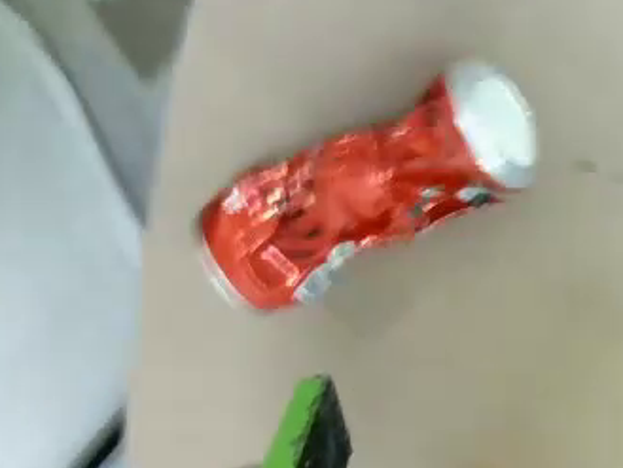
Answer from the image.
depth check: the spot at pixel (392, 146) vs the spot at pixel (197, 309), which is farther The spot at pixel (197, 309).
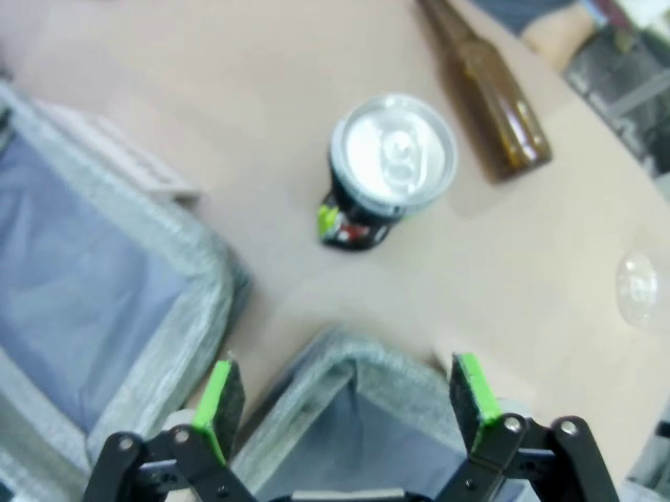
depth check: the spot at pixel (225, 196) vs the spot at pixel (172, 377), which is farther The spot at pixel (225, 196).
